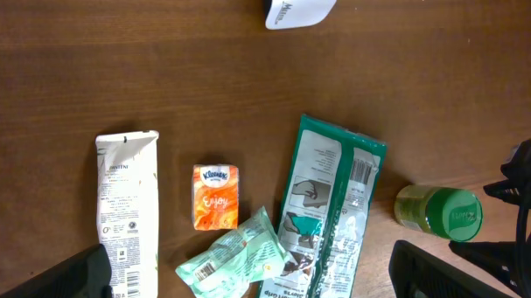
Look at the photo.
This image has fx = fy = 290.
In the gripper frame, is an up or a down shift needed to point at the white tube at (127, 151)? Down
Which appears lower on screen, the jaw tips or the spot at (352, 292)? The spot at (352, 292)
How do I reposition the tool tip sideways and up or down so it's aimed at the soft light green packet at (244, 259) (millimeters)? Left by 8 mm / down by 180 mm
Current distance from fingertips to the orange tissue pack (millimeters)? 243 mm
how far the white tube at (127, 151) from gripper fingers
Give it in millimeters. 257 mm
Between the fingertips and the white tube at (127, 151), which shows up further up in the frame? The white tube at (127, 151)
